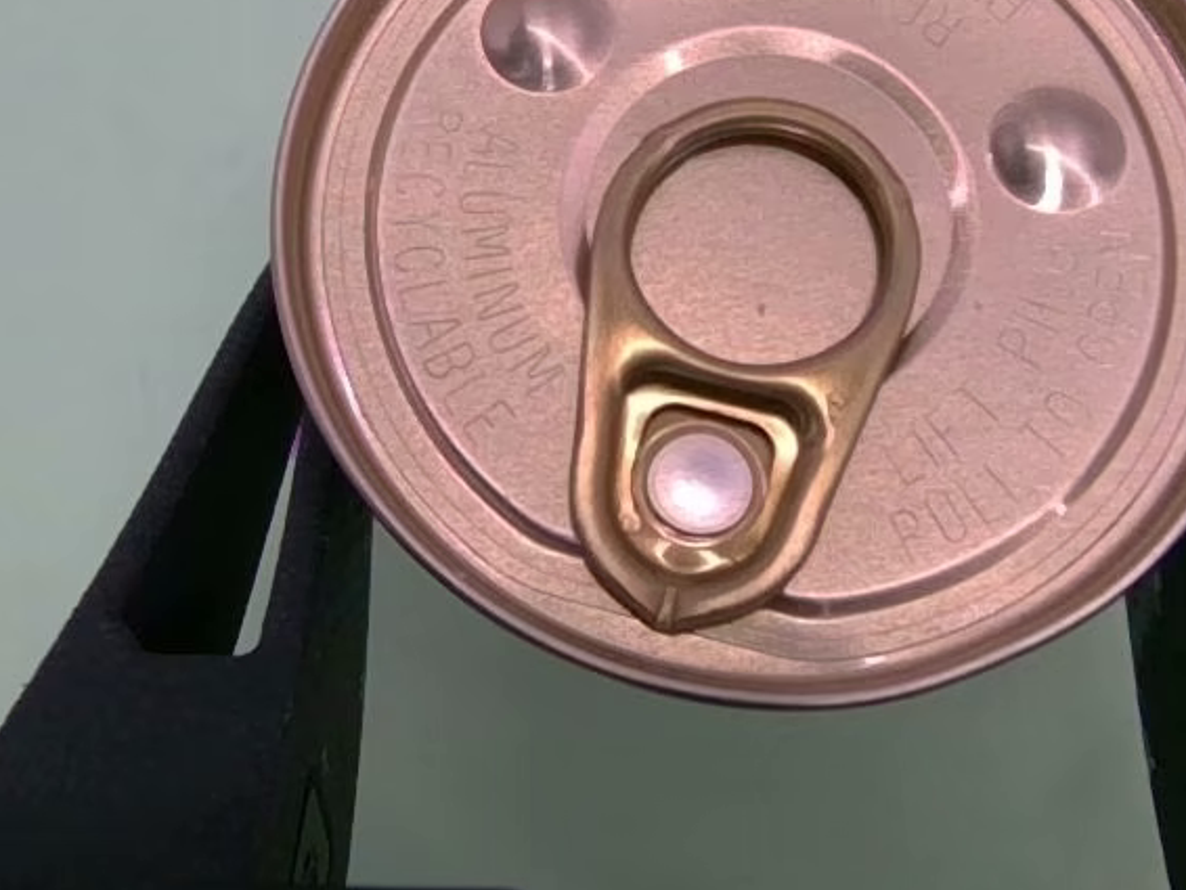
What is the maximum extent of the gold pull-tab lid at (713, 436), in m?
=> 0.035
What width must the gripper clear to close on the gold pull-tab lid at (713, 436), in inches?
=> 0.8
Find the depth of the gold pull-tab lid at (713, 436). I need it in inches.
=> 3.5
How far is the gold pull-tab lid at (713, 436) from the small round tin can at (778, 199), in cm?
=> 1.8
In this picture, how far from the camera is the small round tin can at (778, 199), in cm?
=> 9.4
